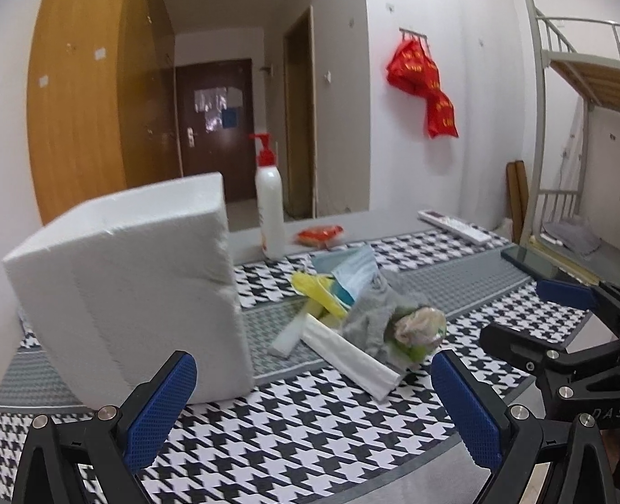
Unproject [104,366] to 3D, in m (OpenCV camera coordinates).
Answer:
(-0.159, 0.085, 0.161)

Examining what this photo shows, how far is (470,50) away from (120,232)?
86.25 inches

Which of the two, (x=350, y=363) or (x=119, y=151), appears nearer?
(x=350, y=363)

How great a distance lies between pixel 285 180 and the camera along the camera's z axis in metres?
3.068

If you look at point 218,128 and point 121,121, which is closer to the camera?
point 121,121

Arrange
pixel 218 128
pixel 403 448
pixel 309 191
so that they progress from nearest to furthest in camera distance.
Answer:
pixel 403 448 → pixel 309 191 → pixel 218 128

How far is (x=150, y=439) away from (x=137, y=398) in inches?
0.55

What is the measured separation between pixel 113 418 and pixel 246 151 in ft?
12.983

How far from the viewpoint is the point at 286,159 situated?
2.923m

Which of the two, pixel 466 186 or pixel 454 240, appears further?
pixel 466 186

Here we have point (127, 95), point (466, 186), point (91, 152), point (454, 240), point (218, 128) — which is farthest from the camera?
point (218, 128)

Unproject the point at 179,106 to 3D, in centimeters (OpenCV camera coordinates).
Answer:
(-171.2, -194.4, 308.7)

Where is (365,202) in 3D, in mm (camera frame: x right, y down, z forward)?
(316, -285, 1589)

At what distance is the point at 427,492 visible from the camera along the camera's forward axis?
125 mm

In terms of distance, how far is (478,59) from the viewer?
137.9cm

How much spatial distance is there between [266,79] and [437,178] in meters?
2.741

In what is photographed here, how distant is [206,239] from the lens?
15.5cm

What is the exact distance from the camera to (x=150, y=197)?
27.0 cm

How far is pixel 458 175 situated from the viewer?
168.2 centimetres

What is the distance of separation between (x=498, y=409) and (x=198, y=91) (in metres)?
4.044

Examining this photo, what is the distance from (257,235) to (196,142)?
3449mm

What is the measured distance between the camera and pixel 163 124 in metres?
2.286

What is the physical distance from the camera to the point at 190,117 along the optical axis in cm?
320.4
